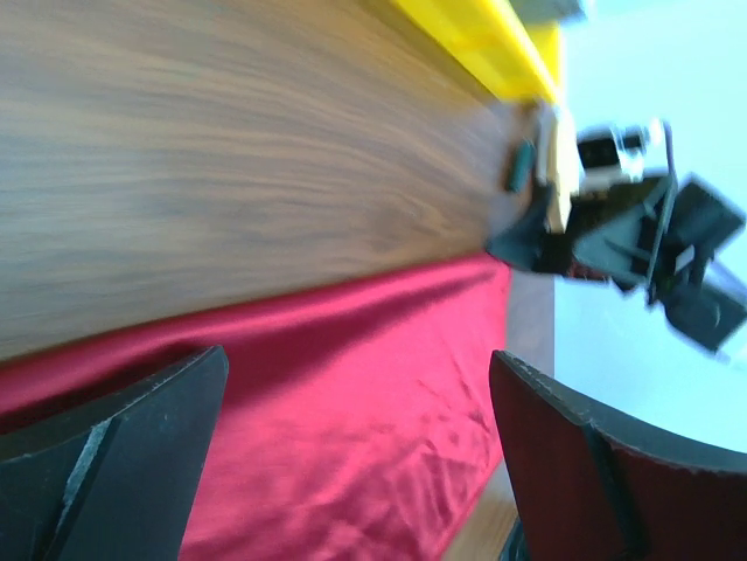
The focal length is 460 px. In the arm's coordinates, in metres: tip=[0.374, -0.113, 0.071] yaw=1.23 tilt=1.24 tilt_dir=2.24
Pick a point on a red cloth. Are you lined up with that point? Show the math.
Red cloth: at (356, 449)
Going straight down, the gripper lands at: (229, 351)
Offset right in the image ≈ 0.098 m
Offset up in the image ≈ -0.060 m
Image right, in the arm's axes = (cos(yaw), sin(yaw)) = (cos(1.23), sin(1.23)) = (0.334, 0.942)
Image up, in the arm's axes = (-sin(yaw), cos(yaw)) = (-0.942, 0.334)
Move = offset right * image right + offset up * image up = 0.098 * (0.334, 0.942) + (-0.060) * (-0.942, 0.334) = (0.089, 0.072) m
New position = tip + move = (0.374, -0.113) + (0.089, 0.072) = (0.463, -0.041) m
Length of the move = sqrt(0.089^2 + 0.072^2) = 0.114 m
Lined up (within 0.02 m)? 0.114 >= 0.02, so no
